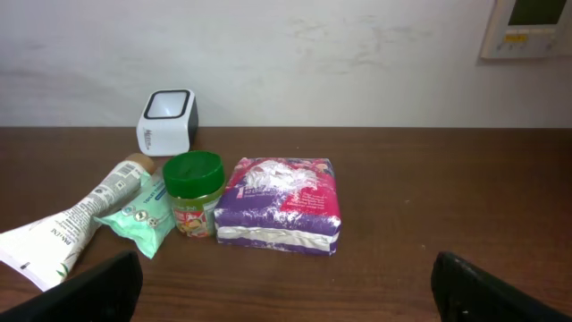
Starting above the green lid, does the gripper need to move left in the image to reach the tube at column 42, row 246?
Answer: yes
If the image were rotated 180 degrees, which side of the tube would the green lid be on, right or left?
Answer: left
